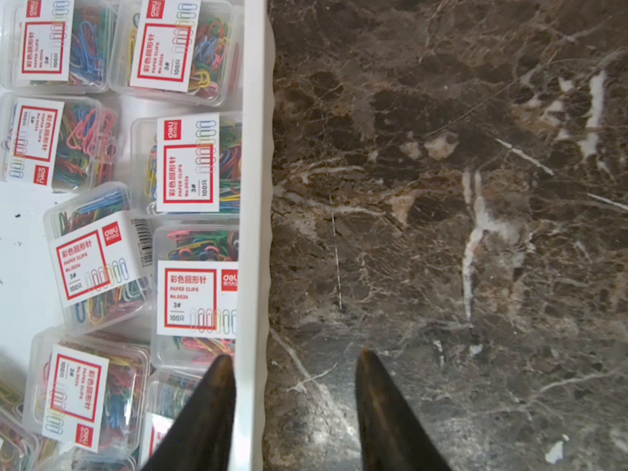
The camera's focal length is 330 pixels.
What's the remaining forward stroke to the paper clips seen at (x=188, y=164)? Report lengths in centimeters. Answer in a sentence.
The fingertips would draw level with the paper clips seen at (x=188, y=164) after a forward move of 9.4cm.

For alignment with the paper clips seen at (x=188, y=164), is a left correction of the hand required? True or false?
true

